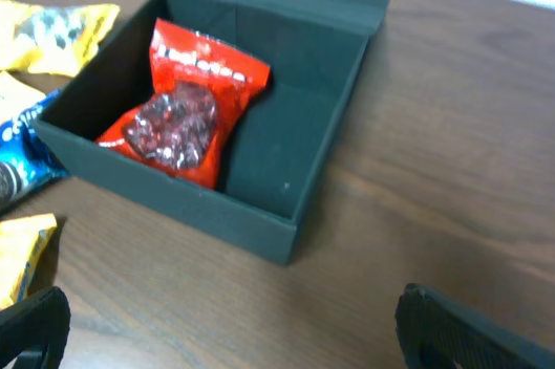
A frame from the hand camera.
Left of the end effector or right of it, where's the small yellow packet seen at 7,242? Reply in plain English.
From the hand's current position, the small yellow packet seen at 7,242 is to the left.
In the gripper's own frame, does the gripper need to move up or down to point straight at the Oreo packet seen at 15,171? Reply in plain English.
In the gripper's frame, pointing straight at the Oreo packet seen at 15,171 requires the gripper to move down.
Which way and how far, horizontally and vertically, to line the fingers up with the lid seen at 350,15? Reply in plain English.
To aim the arm at the lid seen at 350,15, jog it 10.0 cm right and 8.5 cm up.
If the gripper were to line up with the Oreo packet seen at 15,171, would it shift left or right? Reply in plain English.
Aligning the TCP with the Oreo packet seen at 15,171 requires a shift to the left.
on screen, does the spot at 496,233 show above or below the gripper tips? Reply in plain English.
In the shot, the spot at 496,233 is above the gripper tips.
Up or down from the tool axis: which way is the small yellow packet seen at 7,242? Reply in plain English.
In the gripper's frame, pointing straight at the small yellow packet seen at 7,242 requires the gripper to move down.
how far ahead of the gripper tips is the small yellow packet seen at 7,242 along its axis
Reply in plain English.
To be level with the small yellow packet seen at 7,242, the gripper must still advance 13.9 cm.
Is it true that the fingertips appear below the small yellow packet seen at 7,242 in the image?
Yes.
